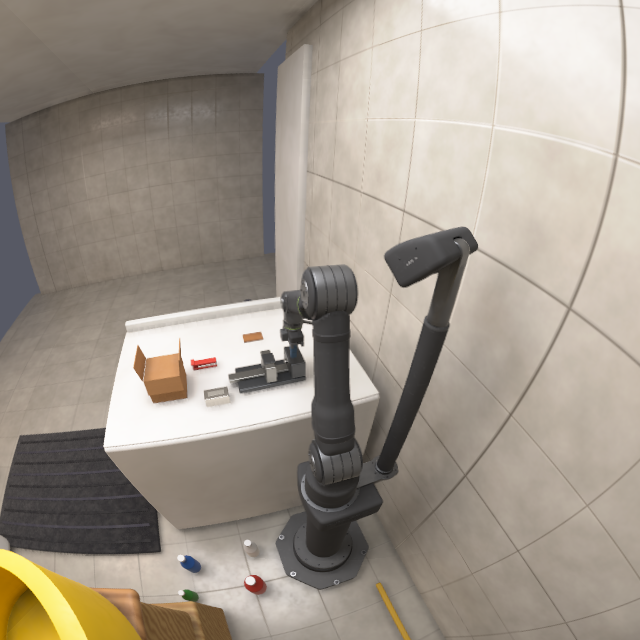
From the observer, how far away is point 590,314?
15.81 inches

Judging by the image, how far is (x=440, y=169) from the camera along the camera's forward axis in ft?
2.327

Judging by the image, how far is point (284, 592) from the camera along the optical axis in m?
1.073

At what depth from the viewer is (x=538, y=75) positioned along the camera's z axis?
1.153 ft

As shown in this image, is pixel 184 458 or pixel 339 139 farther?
pixel 339 139

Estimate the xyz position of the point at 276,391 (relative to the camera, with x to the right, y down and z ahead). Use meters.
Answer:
(-0.162, 0.267, 1.115)

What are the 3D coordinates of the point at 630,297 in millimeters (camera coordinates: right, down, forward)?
(511, -37, 318)

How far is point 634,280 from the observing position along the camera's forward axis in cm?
30.6

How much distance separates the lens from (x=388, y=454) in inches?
30.88

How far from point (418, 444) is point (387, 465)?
0.875 ft

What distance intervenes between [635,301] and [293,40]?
2.335 meters

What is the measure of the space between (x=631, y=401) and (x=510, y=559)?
60.2 cm

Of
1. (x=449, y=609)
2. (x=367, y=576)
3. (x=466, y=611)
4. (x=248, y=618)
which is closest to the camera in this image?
(x=466, y=611)

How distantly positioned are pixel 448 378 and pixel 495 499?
1.284 feet

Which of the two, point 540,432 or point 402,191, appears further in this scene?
point 402,191

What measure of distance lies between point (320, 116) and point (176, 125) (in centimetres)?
271.8

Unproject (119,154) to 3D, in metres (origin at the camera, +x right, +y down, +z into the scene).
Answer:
(-2.491, -2.056, 2.849)

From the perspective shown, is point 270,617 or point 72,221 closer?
point 270,617

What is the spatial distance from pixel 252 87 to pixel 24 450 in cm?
441.7

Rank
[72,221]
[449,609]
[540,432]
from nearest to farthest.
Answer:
[540,432] → [449,609] → [72,221]

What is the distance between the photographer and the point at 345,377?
0.627m

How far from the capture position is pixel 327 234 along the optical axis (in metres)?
1.553

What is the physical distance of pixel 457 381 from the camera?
79.6 cm
